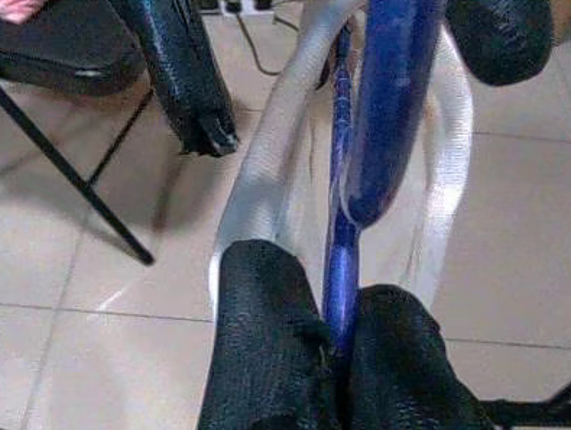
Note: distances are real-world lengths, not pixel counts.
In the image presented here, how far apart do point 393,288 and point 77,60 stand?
0.84 metres

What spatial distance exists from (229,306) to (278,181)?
4.0 centimetres

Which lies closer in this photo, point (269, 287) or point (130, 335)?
point (269, 287)

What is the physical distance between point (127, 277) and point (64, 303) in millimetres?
117

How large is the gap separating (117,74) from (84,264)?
1.251 feet

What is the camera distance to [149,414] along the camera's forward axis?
34.68 inches

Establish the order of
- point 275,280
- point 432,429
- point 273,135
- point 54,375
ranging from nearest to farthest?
point 432,429 < point 275,280 < point 273,135 < point 54,375

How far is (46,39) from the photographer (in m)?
0.86

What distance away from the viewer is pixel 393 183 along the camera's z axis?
2.61 inches

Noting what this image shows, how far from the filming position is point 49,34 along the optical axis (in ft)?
2.85

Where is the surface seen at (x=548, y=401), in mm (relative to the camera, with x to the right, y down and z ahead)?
(411, 292, 882)

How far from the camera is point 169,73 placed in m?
0.11

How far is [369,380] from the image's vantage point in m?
0.07

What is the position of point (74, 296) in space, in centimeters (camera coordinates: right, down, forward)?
(-37.1, 14.4, 100.8)

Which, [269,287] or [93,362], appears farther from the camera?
[93,362]

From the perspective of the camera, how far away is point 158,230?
1109 millimetres

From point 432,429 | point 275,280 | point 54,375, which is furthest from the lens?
point 54,375

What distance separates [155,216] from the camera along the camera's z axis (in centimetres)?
113.1

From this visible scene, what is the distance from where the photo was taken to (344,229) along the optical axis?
87 mm

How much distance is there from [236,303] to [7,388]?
0.96m

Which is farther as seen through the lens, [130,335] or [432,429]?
[130,335]

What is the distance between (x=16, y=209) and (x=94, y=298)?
0.27 metres

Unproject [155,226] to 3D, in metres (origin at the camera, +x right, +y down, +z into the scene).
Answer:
(-0.250, 0.024, 1.115)
